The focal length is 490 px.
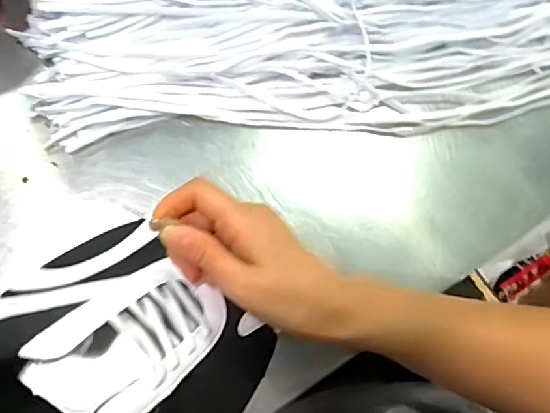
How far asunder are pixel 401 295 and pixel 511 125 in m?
0.225

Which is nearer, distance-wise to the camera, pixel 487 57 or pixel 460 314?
pixel 460 314

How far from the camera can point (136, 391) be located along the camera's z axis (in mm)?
281

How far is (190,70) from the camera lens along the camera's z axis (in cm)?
39.5

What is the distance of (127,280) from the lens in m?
0.323

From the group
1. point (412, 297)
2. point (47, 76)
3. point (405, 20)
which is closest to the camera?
point (412, 297)

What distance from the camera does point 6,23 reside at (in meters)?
0.401

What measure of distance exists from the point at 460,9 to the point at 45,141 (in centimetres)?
37.7

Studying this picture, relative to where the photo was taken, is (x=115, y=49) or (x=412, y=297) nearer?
(x=412, y=297)

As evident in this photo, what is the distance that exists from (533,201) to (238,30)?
290 millimetres

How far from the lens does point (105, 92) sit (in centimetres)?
37.6

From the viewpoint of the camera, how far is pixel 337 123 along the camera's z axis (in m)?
0.428

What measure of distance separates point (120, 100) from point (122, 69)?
0.027 meters

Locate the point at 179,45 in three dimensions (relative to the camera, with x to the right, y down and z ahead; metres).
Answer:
(-0.081, -0.135, 0.395)

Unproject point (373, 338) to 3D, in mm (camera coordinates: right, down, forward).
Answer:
(56, 77, 309)

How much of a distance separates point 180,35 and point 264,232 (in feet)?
0.672

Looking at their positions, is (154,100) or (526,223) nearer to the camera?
(154,100)

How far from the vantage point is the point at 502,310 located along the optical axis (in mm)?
321

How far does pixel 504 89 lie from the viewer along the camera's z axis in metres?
0.471

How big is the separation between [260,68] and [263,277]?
197mm

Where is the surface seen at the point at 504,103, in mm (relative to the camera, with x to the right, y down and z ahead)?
(195, -91, 460)

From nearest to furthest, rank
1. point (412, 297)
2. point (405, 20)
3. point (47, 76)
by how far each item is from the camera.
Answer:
point (412, 297) < point (47, 76) < point (405, 20)

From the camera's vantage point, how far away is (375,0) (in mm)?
422
